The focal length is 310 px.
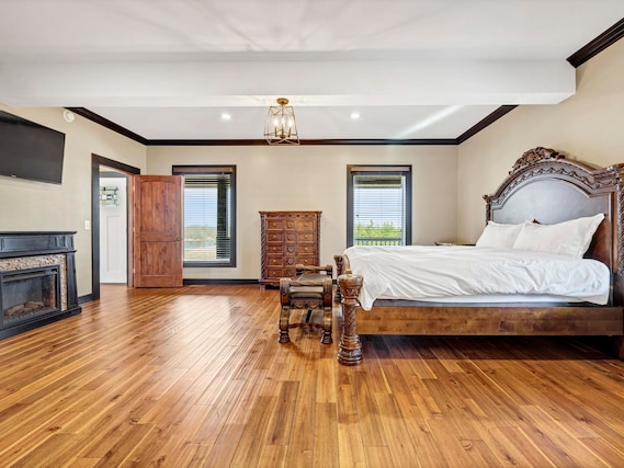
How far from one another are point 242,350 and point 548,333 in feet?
8.32

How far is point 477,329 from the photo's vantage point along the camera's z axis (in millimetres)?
2427

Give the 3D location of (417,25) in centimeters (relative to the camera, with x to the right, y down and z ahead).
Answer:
(86, -169, 245)

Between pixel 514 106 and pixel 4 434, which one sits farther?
pixel 514 106

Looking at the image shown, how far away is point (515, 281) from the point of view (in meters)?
2.39

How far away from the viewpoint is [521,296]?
245 cm

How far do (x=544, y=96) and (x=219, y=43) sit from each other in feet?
10.6

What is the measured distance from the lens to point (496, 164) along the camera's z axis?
14.3 ft

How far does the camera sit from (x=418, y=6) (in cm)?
223

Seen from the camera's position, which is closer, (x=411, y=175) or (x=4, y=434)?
(x=4, y=434)

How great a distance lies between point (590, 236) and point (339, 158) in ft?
13.0

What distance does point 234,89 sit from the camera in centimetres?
310

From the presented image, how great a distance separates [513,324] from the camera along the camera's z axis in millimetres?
2418

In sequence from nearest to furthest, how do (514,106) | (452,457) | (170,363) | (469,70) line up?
(452,457), (170,363), (469,70), (514,106)

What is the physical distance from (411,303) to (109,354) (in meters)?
2.55

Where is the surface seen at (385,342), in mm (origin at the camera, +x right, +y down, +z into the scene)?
(685, 1007, 2810)

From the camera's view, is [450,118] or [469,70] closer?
[469,70]

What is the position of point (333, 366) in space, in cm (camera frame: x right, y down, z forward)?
(17, 101, 231)

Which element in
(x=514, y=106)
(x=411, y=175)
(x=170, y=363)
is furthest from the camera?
(x=411, y=175)

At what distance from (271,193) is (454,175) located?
346cm

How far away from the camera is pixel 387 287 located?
2.43 metres

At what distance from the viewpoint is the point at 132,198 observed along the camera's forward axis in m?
5.58

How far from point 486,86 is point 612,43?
97 cm
